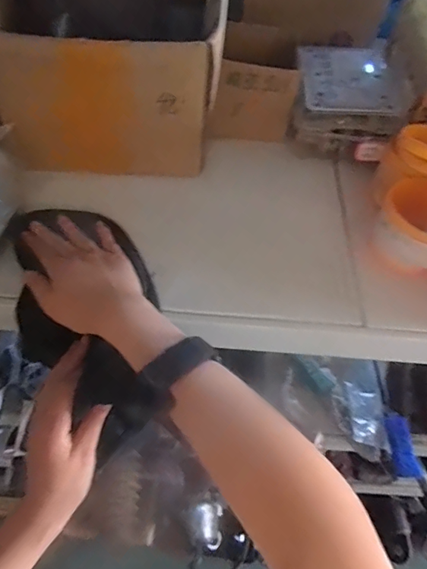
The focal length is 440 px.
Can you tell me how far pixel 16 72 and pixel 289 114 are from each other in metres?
0.309

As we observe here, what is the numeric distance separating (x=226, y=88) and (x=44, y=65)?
21.7 cm

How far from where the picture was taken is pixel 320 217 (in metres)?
0.542

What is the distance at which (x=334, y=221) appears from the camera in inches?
21.22

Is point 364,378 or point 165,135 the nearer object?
point 165,135

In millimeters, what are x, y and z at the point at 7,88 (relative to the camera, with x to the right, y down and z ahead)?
(-200, -191, 412)

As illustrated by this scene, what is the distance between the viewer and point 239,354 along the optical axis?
2.415 feet

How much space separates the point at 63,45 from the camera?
376 mm

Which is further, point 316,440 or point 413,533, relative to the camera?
point 413,533

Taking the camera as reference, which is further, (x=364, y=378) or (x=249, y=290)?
(x=364, y=378)

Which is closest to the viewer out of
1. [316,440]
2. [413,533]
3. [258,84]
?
[258,84]

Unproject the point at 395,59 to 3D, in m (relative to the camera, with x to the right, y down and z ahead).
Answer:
(0.233, -0.287, 0.540)

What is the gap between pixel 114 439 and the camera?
418mm

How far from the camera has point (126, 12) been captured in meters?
0.454

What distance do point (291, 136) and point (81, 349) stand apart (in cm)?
35.8

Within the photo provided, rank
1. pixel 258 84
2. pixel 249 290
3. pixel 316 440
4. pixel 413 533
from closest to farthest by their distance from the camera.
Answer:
pixel 258 84 → pixel 249 290 → pixel 316 440 → pixel 413 533

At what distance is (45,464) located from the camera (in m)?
0.377

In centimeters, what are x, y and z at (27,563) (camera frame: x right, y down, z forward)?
(-15.1, 22.6, 37.3)

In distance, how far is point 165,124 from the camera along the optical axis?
0.451 m

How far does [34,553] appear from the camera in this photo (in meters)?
0.373

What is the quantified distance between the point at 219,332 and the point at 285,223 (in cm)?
18.8

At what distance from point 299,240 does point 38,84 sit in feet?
1.115

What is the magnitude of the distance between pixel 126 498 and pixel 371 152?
550mm
